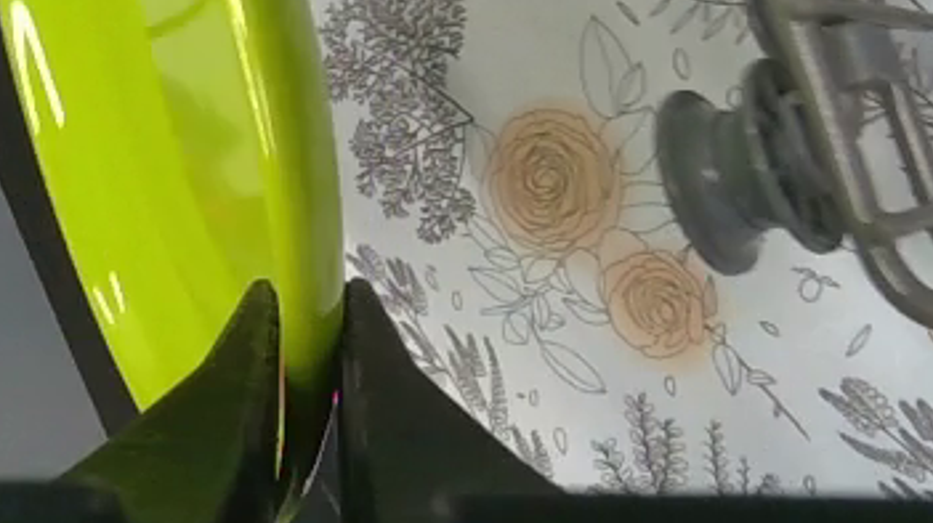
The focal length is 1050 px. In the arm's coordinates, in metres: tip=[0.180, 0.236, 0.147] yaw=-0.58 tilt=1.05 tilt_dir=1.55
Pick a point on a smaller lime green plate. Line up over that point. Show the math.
Smaller lime green plate: pixel (158, 35)
Going straight down, the gripper lands at: (706, 226)
Offset right in the image ≈ -0.053 m
Offset up in the image ≈ 0.041 m
Image right, in the arm's axes = (cos(yaw), sin(yaw)) = (cos(-0.58), sin(-0.58)) = (0.836, -0.548)
Image up, in the arm's axes = (-sin(yaw), cos(yaw)) = (0.548, 0.836)
Move = offset right × image right + offset up × image up = -0.053 × (0.836, -0.548) + 0.041 × (0.548, 0.836) = (-0.022, 0.063) m
Goal = tip + move = (0.180, 0.236) + (-0.022, 0.063) = (0.158, 0.299) m
Distance to move = √((-0.022)² + 0.063²) = 0.067 m
Already lined up (within 0.02 m)? 0.067 ≥ 0.02, so no
